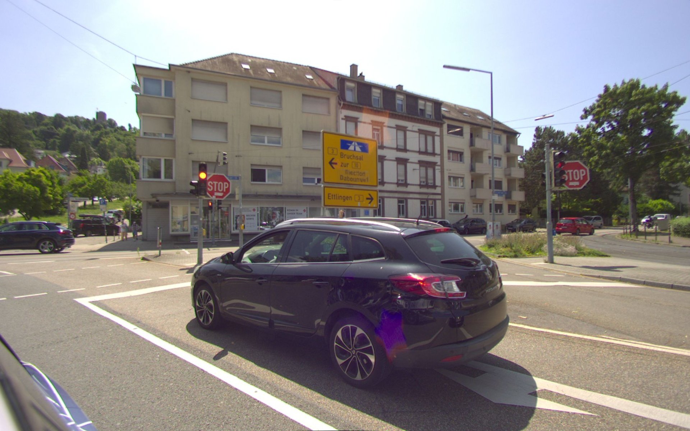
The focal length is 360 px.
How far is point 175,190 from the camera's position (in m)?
25.5

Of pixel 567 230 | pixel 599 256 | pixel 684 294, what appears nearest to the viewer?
pixel 684 294

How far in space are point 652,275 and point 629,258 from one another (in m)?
6.32

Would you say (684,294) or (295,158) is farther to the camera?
(295,158)

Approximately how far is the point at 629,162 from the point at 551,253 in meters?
28.4

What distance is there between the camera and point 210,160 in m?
26.5

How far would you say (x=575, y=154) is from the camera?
49978 mm

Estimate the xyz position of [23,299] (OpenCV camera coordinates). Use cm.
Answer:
(-622, 162, 704)

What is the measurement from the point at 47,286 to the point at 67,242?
1172 cm

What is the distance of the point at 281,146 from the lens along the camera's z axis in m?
29.0

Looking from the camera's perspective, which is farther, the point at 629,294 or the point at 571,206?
the point at 571,206

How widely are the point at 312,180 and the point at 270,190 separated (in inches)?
256

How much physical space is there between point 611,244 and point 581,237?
1040cm

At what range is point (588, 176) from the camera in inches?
443

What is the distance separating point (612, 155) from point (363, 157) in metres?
30.4

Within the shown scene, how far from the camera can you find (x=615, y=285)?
773cm

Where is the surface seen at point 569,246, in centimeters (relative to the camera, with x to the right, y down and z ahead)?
(876, 119, 1369)

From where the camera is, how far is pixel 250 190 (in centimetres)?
2758

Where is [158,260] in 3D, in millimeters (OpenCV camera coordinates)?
(-6735, 1687, 13351)

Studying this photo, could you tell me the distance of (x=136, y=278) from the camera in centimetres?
932

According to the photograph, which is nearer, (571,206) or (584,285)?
(584,285)

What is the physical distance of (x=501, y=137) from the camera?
4386cm

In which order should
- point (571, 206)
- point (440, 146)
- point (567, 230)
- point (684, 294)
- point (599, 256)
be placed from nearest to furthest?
1. point (684, 294)
2. point (599, 256)
3. point (567, 230)
4. point (440, 146)
5. point (571, 206)
